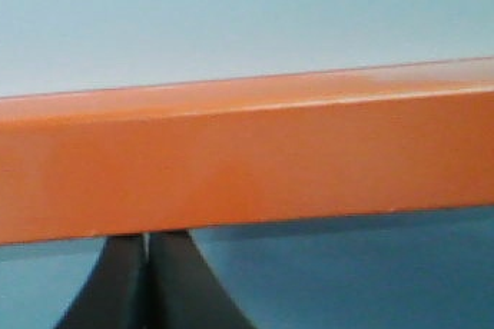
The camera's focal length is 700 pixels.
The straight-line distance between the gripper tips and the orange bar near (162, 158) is 1 inch.
